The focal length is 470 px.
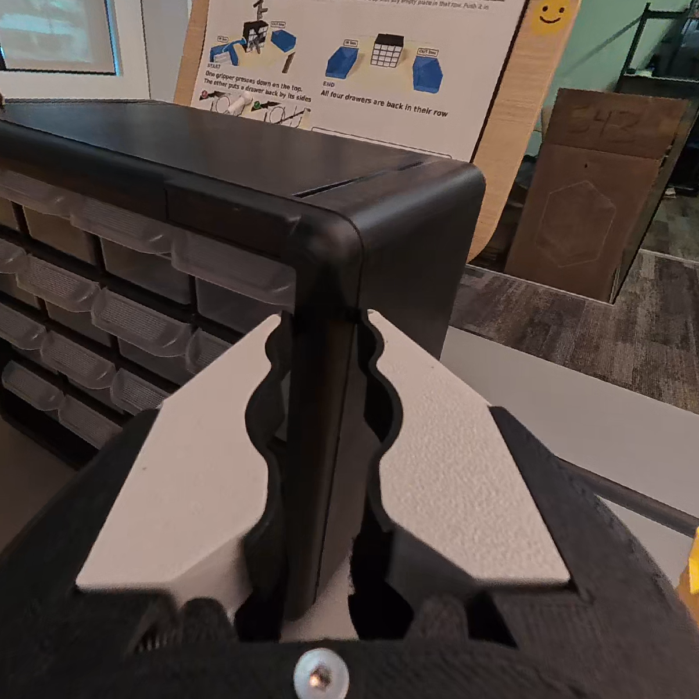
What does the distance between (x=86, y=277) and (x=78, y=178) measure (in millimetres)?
59

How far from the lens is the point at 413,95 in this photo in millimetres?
357

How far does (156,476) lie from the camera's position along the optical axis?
3.05 inches

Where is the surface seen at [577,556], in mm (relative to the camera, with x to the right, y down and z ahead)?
(32, 30, 68)

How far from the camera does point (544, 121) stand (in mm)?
4972

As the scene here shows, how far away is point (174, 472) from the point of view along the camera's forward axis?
78mm

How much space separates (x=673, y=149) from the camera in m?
2.227

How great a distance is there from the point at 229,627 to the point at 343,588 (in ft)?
0.767

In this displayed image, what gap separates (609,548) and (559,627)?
1.6 centimetres

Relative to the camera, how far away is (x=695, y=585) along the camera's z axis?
194mm

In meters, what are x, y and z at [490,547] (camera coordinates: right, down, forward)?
(0.020, 0.029, 0.069)

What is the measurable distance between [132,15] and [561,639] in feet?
12.695

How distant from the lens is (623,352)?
211.8cm

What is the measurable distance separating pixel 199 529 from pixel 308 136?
23.4cm

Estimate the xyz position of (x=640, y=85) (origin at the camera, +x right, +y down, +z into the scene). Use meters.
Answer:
(2.647, -2.420, 4.496)

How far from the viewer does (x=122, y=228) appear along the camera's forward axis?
0.176 m

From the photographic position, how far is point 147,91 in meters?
3.201

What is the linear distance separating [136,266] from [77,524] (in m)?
0.153
